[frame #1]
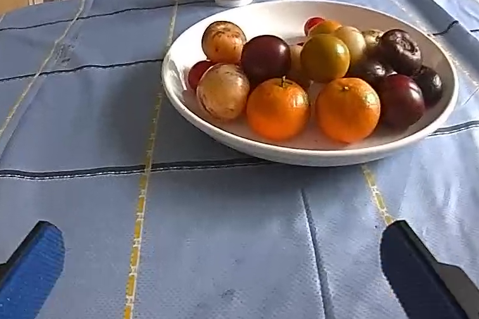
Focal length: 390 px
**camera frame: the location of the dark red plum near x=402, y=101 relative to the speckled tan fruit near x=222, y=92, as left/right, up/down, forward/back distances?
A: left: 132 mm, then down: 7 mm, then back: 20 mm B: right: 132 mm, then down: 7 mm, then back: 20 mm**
B

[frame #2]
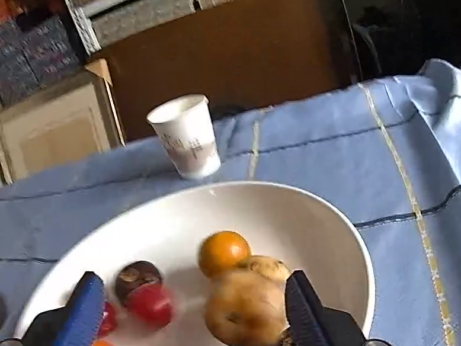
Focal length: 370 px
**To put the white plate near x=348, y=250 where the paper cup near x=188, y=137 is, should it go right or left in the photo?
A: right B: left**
B

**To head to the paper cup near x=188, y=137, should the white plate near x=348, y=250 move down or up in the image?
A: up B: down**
A

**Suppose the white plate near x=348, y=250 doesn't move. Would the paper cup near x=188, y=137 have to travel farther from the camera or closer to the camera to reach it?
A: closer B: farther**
A

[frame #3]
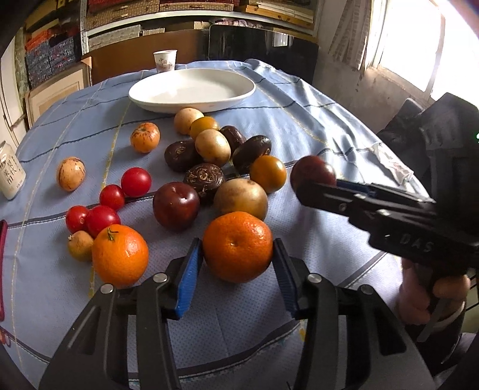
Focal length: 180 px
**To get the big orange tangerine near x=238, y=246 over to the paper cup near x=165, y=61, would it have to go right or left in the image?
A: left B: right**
A

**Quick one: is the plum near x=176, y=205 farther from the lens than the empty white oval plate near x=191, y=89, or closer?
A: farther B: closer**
B

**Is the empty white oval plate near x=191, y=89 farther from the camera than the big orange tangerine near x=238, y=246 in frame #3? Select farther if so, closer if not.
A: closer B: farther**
B

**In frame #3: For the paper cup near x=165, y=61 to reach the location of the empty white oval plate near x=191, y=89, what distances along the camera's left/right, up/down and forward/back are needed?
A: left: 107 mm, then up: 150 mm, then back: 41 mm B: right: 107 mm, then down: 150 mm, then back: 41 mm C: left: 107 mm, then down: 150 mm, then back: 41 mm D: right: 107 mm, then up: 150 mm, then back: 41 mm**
B

